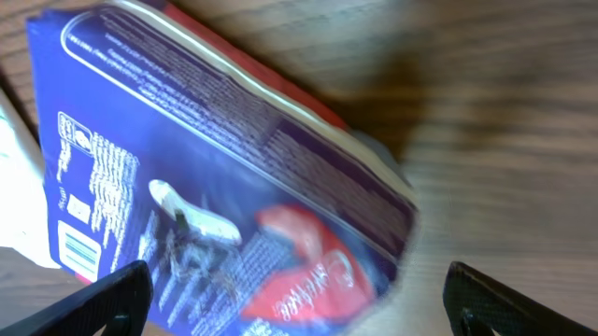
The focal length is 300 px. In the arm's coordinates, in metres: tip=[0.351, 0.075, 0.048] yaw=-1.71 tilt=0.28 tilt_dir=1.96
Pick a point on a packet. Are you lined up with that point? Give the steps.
Packet: pixel (215, 181)
Going straight down, the gripper lands at: (297, 273)
Gap right in the picture: about -0.027 m
Gap up in the picture: about 0.027 m
Picture right, in the arm's axes = (cos(yaw), sin(yaw)) = (cos(-1.71), sin(-1.71)) = (-0.139, -0.990)
Picture up, in the arm's axes = (-sin(yaw), cos(yaw)) = (0.990, -0.139)
Move = gap right * picture right + gap up * picture up = -0.027 * (-0.139, -0.990) + 0.027 * (0.990, -0.139) = (0.030, 0.023) m
New position = tip + move = (0.351, 0.075) + (0.030, 0.023) = (0.381, 0.098) m
Distance to move = sqrt(0.030^2 + 0.023^2) = 0.038 m
Lined up (within 0.02 m)? 0.038 >= 0.02, so no
